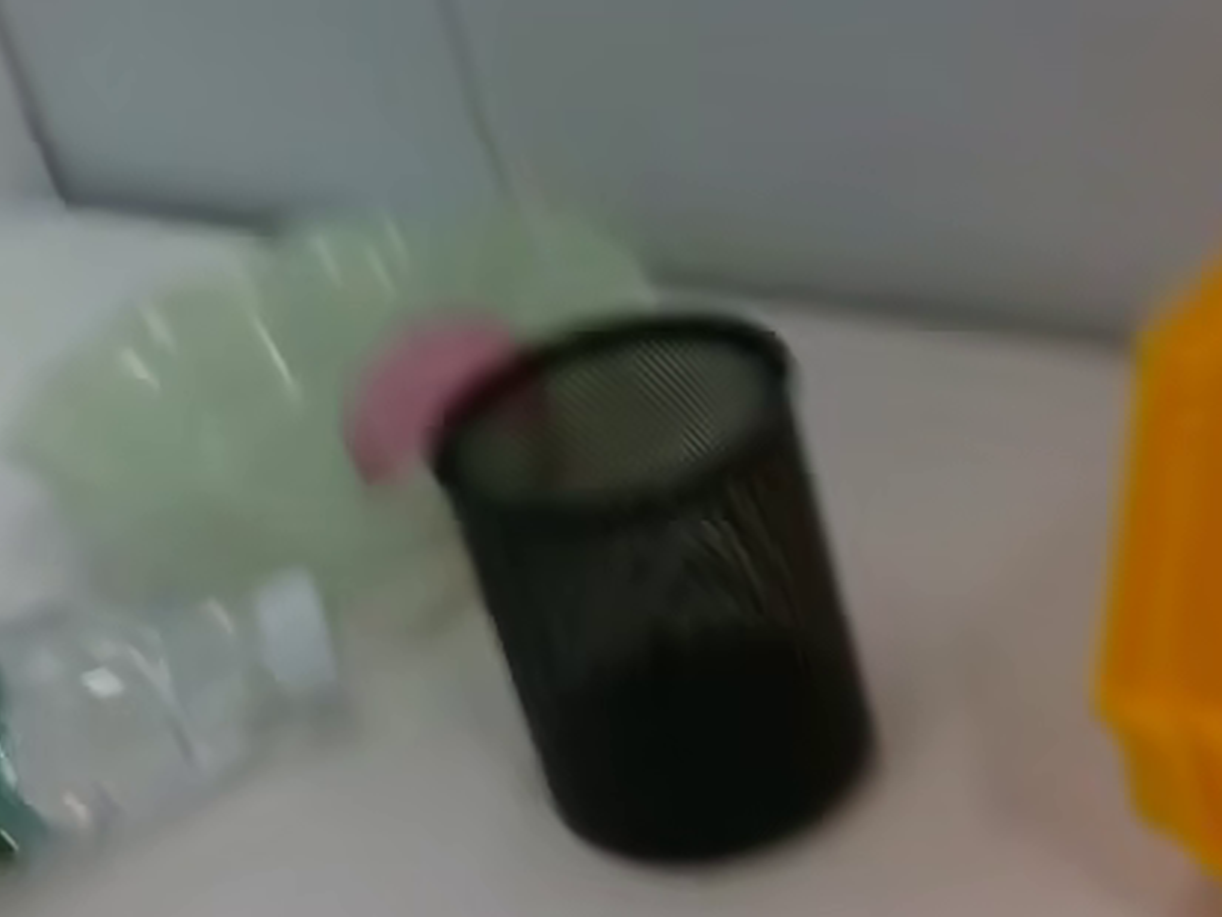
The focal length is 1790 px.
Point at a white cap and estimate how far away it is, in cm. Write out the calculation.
Pixel: (294, 625)
Opposite edges: (284, 572), (305, 700)
Apparent span = √((305 − 284)² + (700 − 572)²) = 130 px
True span ≈ 3.4 cm
Distance from the camera = focal length × true span / apparent span = 1790 × 3.4 / 130 = 46.8 cm
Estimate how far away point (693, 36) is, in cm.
60.6
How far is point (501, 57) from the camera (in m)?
0.688
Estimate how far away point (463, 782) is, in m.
0.454
